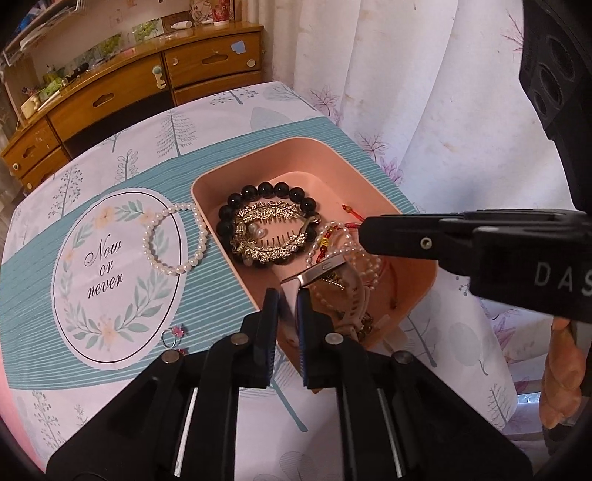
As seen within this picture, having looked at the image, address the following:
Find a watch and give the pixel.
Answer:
(321, 271)

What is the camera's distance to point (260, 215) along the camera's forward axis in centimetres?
20.8

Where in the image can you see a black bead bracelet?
[276,189]

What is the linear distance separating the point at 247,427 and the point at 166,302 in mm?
123

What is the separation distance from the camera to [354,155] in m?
0.27

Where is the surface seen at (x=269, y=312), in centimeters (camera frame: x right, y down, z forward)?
(-0.9, 3.4, 9.4)

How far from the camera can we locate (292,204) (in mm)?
220

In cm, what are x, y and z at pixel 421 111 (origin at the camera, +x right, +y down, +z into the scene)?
(21.0, -19.6, 28.1)

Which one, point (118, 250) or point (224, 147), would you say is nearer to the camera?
point (118, 250)

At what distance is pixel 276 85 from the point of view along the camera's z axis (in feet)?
1.22

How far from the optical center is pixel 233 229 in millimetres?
189

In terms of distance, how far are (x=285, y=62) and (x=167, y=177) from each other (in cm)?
57.4

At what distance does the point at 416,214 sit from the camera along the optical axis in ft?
0.31

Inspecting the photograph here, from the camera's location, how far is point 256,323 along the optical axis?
88mm

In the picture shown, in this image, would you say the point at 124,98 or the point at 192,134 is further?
the point at 124,98

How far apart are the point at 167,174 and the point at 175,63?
624mm

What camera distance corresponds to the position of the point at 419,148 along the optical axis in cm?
29.6

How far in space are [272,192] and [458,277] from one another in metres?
0.22

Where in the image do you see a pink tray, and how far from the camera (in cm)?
[265,162], 21.1 cm
